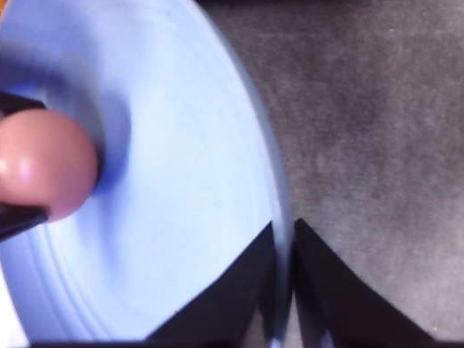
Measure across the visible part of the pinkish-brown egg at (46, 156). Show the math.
Real size ≈ 4.2 cm
Opposite edges: (46, 110), (46, 206)
Size in the image = 206 - 110 = 96 px
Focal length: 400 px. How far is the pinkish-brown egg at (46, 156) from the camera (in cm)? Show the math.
Depth = focal length · real size / size in the image = 400 · 4.2 / 96 = 17.5 cm
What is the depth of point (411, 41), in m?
0.18
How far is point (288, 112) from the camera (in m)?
0.21
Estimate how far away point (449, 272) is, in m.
0.17
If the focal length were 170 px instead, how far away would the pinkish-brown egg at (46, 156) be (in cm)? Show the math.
Depth = focal length · real size / size in the image = 170 · 4.2 / 96 = 7.4 cm
